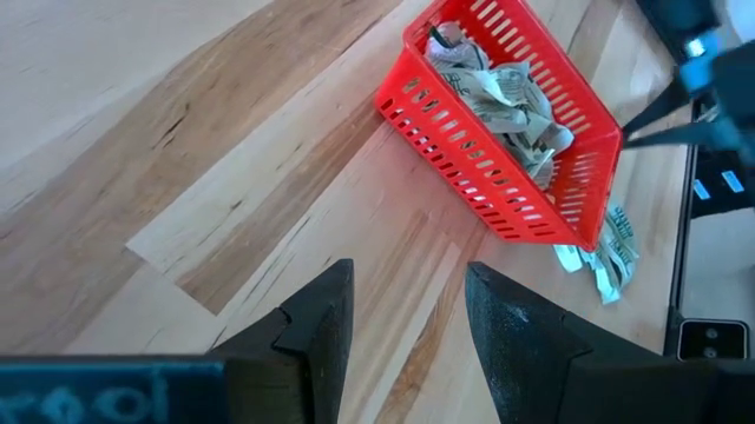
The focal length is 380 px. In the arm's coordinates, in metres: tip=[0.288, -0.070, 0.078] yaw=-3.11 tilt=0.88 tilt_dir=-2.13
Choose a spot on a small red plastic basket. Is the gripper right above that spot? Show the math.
Small red plastic basket: at (418, 104)
Where the gripper would land: (303, 308)
Offset right in the image ≈ 0.036 m
Offset up in the image ≈ 0.098 m
Image right, in the arm's axes = (cos(yaw), sin(yaw)) = (cos(-3.11), sin(-3.11)) = (-1.000, -0.032)
Image up, in the arm's axes = (-sin(yaw), cos(yaw)) = (0.032, -1.000)
Move = offset right * image right + offset up * image up = 0.036 * (-1.000, -0.032) + 0.098 * (0.032, -1.000) = (-0.033, -0.099) m
Target = tip + move = (0.288, -0.070) + (-0.033, -0.099) = (0.255, -0.169) m
Length of the move = sqrt((-0.033)^2 + (-0.099)^2) = 0.104 m
Lined up (within 0.02 m)? 0.104 >= 0.02, so no
